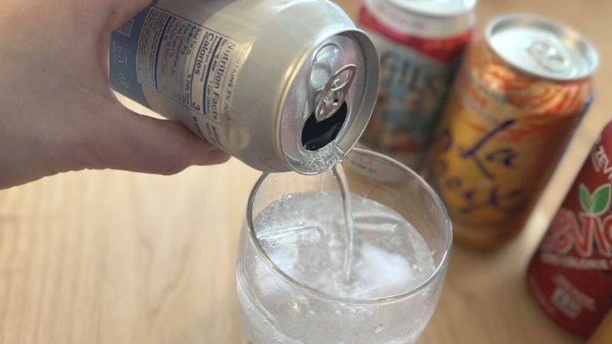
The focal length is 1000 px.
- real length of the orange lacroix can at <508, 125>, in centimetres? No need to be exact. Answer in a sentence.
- The longest measurement of the orange lacroix can at <508, 125> is around 11 cm.
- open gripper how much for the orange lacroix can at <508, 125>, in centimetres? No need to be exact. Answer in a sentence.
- Edge to edge, the orange lacroix can at <508, 125> spans 6 cm.
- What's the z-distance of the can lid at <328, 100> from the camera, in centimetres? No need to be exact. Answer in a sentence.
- In this image, the depth of the can lid at <328, 100> is roughly 36 cm.
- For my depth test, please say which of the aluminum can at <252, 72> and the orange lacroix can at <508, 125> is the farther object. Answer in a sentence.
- When the aluminum can at <252, 72> and the orange lacroix can at <508, 125> are compared by camera distance, the farther is the orange lacroix can.
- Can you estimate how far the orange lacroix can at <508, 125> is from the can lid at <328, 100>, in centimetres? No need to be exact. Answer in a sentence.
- The distance separating the can lid at <328, 100> and the orange lacroix can at <508, 125> is roughly 12 cm.
